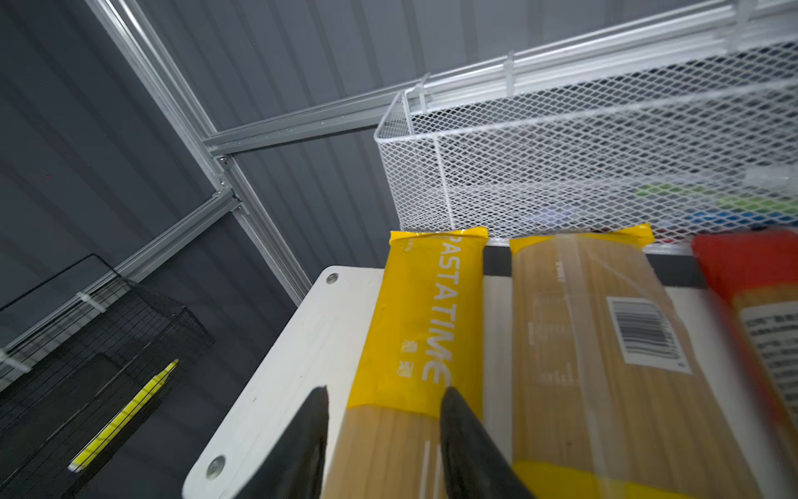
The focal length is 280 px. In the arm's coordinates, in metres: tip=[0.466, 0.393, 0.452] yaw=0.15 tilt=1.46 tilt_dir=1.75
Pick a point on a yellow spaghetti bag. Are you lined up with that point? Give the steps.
Yellow spaghetti bag: at (422, 350)
Spot straight below the gripper: (420, 472)
Offset right in the image ≈ 0.009 m
Offset up in the image ≈ 0.054 m
Image right, in the arm's axes = (cos(yaw), sin(yaw)) = (cos(0.15), sin(0.15)) = (0.989, 0.149)
Image up, in the arm's axes = (-sin(yaw), cos(yaw)) = (-0.149, 0.989)
Move = offset right * image right + offset up * image up = 0.009 * (0.989, 0.149) + 0.054 * (-0.149, 0.989) = (0.001, 0.055) m
Target = tip + move = (0.466, 0.393) + (0.001, 0.055) = (0.467, 0.448) m
Distance to move = sqrt(0.001^2 + 0.055^2) = 0.055 m
Lined up (within 0.02 m)? 0.055 >= 0.02, so no
